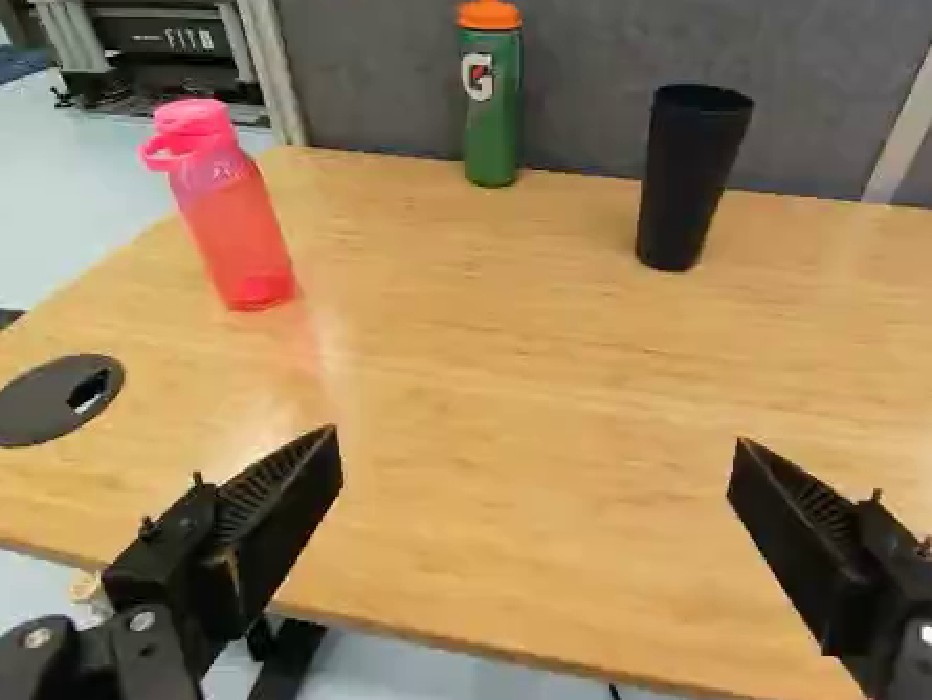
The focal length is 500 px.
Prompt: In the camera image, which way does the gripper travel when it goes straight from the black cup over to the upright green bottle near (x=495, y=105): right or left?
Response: left

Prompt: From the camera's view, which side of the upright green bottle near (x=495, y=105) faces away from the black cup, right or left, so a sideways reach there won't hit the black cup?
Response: left

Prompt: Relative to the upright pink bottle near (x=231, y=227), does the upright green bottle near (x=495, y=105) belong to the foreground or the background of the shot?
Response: the background

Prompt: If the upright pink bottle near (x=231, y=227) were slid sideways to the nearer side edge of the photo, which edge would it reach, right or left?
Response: left

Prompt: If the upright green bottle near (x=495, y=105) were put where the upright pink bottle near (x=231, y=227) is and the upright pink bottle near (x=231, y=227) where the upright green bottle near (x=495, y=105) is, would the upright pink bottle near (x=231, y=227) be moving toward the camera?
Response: no

